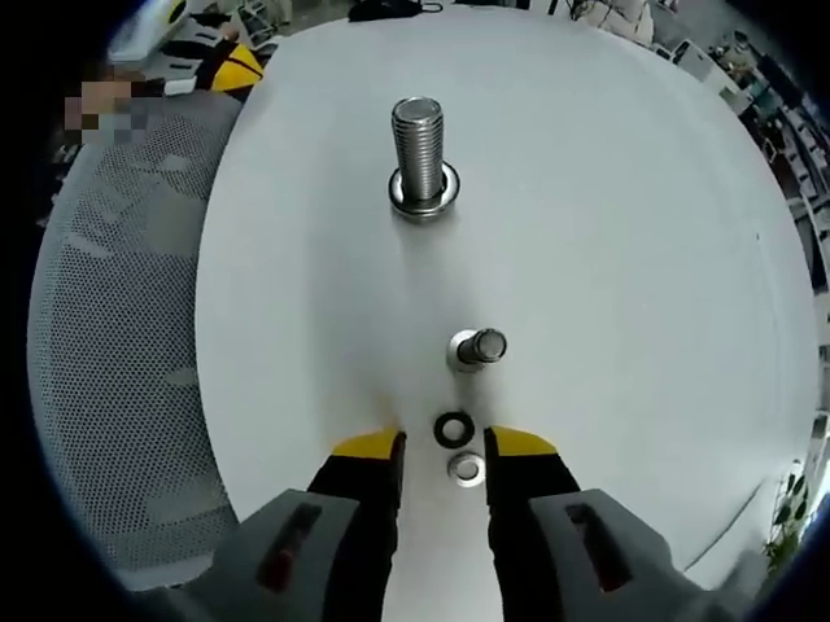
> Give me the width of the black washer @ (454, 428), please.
about 19 millimetres
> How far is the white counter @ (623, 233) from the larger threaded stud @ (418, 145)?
about 135 millimetres
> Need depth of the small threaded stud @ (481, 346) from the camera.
about 69 millimetres
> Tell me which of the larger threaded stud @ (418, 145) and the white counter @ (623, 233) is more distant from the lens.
the white counter
